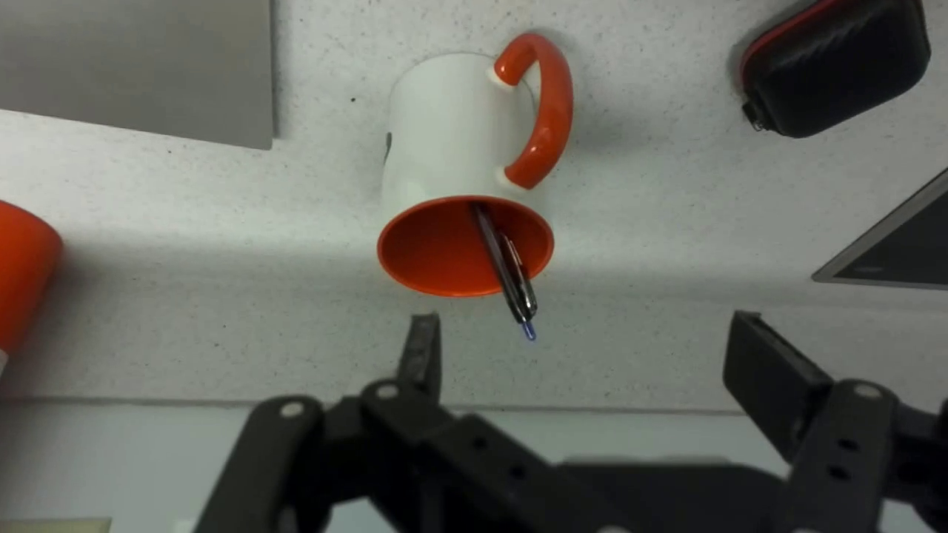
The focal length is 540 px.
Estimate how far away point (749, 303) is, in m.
0.506
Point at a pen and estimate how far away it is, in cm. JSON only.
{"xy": [506, 272], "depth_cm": 26.9}
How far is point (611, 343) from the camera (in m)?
0.465
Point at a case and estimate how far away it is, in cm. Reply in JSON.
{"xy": [837, 70], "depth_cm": 25.4}
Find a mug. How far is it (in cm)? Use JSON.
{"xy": [444, 133], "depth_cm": 24.1}
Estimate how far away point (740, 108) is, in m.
0.311
